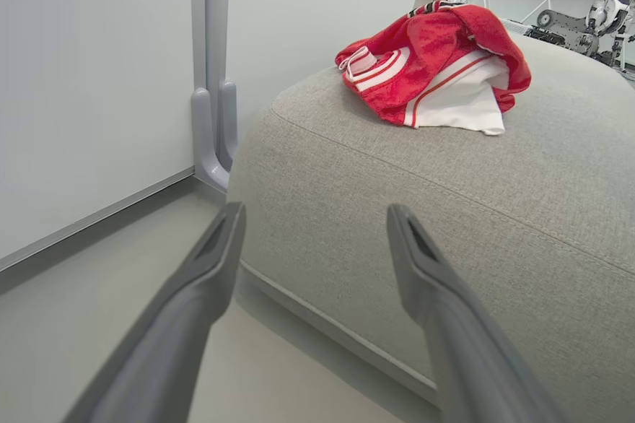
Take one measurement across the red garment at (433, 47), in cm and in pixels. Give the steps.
Physical size ≈ 12.2 cm
Endpoints: (429, 124), (436, 1)
Size in pixels = sqrt((436 - 429)^2 + (124 - 1)^2) = 123 px
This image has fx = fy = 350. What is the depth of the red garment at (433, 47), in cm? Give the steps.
Depth = focal length * physical size / size in pixels = 350 * 12.2 / 123 = 34.7 cm
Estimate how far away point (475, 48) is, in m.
0.353
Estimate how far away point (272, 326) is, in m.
0.541
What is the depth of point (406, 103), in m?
0.371
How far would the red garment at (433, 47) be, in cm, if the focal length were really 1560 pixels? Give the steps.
Depth = focal length * physical size / size in pixels = 1560 * 12.2 / 123 = 154.7 cm
